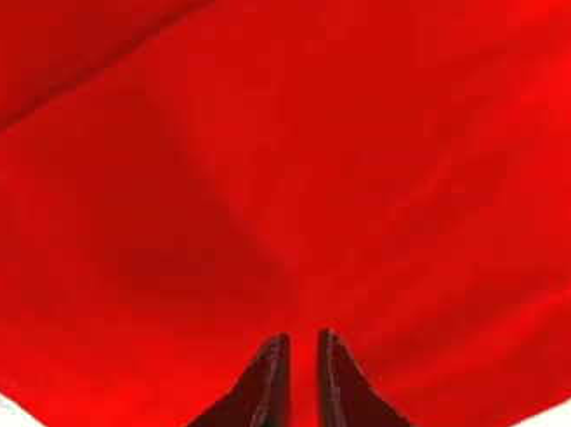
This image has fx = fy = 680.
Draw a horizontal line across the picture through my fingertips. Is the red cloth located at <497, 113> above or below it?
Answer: above
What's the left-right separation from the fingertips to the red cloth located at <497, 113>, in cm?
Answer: right 4.3cm
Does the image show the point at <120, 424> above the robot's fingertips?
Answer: no
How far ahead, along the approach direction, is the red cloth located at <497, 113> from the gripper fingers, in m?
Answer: 0.039m
